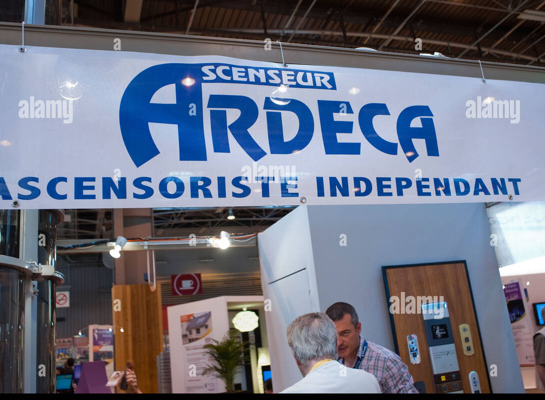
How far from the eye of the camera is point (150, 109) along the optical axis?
2.16 m

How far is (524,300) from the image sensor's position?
894 cm

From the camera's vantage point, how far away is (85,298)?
2438 cm

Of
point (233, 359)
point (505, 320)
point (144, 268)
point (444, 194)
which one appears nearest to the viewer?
point (444, 194)

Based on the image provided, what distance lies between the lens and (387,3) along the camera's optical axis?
33.8 feet

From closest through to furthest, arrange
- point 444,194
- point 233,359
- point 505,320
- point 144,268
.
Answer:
1. point 444,194
2. point 505,320
3. point 233,359
4. point 144,268

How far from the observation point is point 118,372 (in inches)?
365

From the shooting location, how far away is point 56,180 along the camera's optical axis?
194 cm

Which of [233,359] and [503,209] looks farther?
[233,359]

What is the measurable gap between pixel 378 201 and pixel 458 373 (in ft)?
12.6

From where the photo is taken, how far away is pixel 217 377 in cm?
956

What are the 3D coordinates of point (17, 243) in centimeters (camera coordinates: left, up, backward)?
(140, -24, -280)

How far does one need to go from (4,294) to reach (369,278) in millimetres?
3897

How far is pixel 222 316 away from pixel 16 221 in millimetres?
7354

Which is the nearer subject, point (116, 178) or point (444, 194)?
point (116, 178)

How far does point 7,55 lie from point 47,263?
64.0 inches

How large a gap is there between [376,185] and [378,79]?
58cm

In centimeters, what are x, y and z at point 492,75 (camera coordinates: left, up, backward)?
(-119, 67, -278)

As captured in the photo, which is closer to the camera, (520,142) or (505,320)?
(520,142)

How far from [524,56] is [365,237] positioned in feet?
29.2

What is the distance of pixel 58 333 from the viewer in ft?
78.8

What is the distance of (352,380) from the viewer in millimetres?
2043

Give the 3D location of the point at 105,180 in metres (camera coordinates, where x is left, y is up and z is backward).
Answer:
(0.65, 0.07, -1.99)
